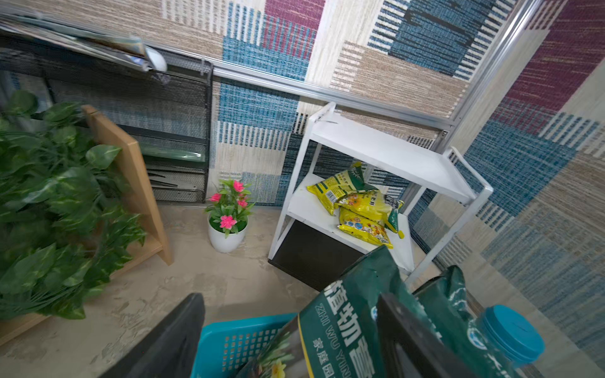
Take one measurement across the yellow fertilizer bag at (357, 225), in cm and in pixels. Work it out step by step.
True size ≈ 11.1 cm
Edge pixels: (339, 218), (389, 240)
Size in pixels = √((389 − 339)² + (240 − 218)²) = 55 px
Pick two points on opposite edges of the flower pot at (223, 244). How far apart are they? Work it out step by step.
True size ≈ 8.4 cm
Edge pixels: (208, 232), (242, 240)
Size in pixels = √((242 − 208)² + (240 − 232)²) = 35 px
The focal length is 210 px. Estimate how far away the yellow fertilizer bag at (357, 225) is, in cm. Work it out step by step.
Distance = focal length × true size / size in pixels = 210 × 11.1 / 55 = 42.4 cm
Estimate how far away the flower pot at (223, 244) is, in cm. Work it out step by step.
Distance = focal length × true size / size in pixels = 210 × 8.4 / 35 = 50.4 cm
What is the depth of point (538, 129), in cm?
55.4
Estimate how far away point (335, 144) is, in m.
0.364
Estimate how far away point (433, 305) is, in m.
0.251
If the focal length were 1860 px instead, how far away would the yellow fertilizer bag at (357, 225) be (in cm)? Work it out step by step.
Distance = focal length × true size / size in pixels = 1860 × 11.1 / 55 = 375.4 cm
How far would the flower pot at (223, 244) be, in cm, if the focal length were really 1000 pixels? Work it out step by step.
Distance = focal length × true size / size in pixels = 1000 × 8.4 / 35 = 240.0 cm
